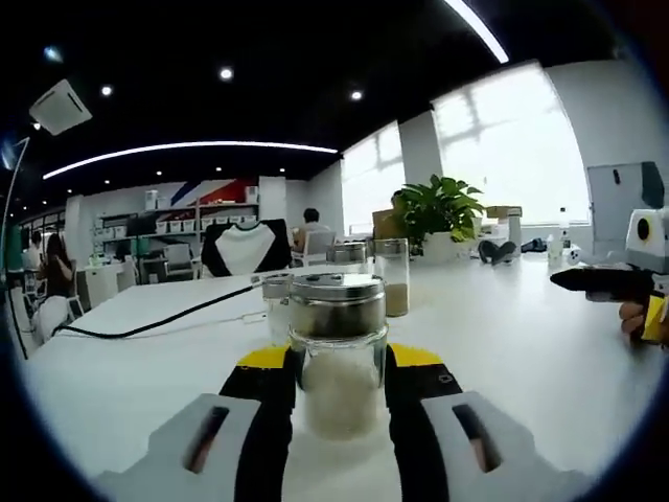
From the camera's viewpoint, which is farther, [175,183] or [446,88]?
[175,183]

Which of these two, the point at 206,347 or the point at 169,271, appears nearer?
the point at 206,347

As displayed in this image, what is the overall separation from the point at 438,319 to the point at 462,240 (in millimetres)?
565

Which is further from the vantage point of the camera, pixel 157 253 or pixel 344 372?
pixel 157 253

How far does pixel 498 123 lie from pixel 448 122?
27.19 inches

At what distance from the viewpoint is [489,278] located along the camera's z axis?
1.618ft

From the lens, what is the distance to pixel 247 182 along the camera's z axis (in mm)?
4850

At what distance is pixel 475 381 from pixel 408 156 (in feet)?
10.323

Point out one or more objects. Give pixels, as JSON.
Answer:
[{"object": "black cable", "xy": [157, 323]}, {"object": "glass seasoning bottle", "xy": [337, 356]}]

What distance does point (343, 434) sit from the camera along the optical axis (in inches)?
3.26

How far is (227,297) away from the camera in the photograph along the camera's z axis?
13.09 inches

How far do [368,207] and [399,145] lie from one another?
1.211 metres

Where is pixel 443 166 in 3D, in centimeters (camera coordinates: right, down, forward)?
(126.0, -101.7, 236.4)

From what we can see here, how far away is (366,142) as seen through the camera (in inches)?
142.80

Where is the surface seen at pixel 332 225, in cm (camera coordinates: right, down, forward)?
(-18.6, -52.8, 480.4)

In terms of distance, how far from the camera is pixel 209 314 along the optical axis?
368 millimetres

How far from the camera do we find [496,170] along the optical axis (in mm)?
1799

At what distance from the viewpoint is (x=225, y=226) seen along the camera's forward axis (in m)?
1.043
